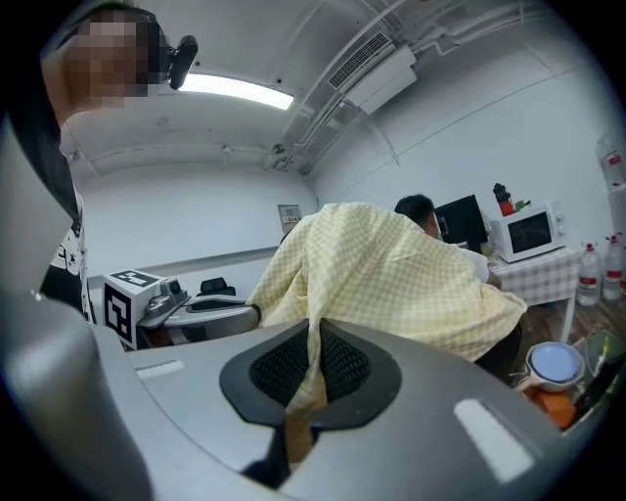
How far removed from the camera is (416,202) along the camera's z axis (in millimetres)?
581

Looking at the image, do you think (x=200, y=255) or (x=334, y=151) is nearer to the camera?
(x=200, y=255)

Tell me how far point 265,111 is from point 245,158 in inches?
35.34

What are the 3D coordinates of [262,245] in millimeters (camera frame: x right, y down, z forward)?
(-860, -9, 2354)

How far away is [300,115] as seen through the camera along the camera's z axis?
1.88 metres

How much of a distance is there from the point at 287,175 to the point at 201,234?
197.7 centimetres

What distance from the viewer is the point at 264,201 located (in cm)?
250.9

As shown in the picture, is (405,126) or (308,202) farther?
(308,202)

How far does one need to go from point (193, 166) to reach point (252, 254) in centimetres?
181.3

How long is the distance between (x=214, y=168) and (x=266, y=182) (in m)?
0.96

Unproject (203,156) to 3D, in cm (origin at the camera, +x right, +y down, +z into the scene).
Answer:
(-181.8, -146.5, 187.5)

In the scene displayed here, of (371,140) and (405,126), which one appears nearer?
(405,126)

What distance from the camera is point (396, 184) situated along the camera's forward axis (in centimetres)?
180.8

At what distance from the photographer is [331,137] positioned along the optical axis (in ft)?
7.81

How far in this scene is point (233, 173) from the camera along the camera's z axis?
2262 millimetres

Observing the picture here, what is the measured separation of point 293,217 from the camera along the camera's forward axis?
2.78 meters

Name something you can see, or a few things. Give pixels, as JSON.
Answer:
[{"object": "garment", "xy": [391, 274]}]

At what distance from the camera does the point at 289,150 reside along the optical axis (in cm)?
249.2
